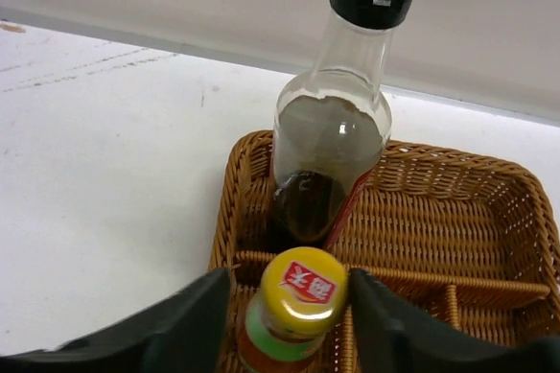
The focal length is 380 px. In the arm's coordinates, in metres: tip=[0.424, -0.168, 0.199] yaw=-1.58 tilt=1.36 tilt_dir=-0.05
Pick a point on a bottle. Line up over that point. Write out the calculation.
Bottle: at (333, 119)
Going straight down, the gripper lands at: (287, 277)
Gap right in the image ~ 0.021 m
Gap up in the image ~ 0.085 m
Image right, in the arm's axes = (cos(yaw), sin(yaw)) = (cos(-1.58), sin(-1.58)) = (-0.009, -1.000)
Image up, in the arm's axes = (-sin(yaw), cos(yaw)) = (1.000, -0.009)
Move = gap right * image right + gap up * image up = 0.021 * (-0.009, -1.000) + 0.085 * (1.000, -0.009) = (0.085, -0.022) m
New position = tip + move = (0.424, -0.168) + (0.085, -0.022) = (0.509, -0.190) m
Length of the move = sqrt(0.085**2 + (-0.022)**2) = 0.088 m
Lined up before moving (within 0.02 m)? 0.088 >= 0.02, so no
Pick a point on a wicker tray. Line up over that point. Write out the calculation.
Wicker tray: at (453, 227)
Going straight down, the gripper lands at: (287, 277)
Gap right in the image ~ 0.187 m
Gap up in the image ~ 0.124 m
Image right, in the arm's axes = (cos(yaw), sin(yaw)) = (cos(-1.58), sin(-1.58)) = (-0.009, -1.000)
Image up, in the arm's axes = (-sin(yaw), cos(yaw)) = (1.000, -0.009)
Move = gap right * image right + gap up * image up = 0.187 * (-0.009, -1.000) + 0.124 * (1.000, -0.009) = (0.122, -0.188) m
New position = tip + move = (0.424, -0.168) + (0.122, -0.188) = (0.546, -0.356) m
Length of the move = sqrt(0.122**2 + (-0.188)**2) = 0.224 m
Lined up before moving (within 0.02 m)? 0.224 >= 0.02, so no
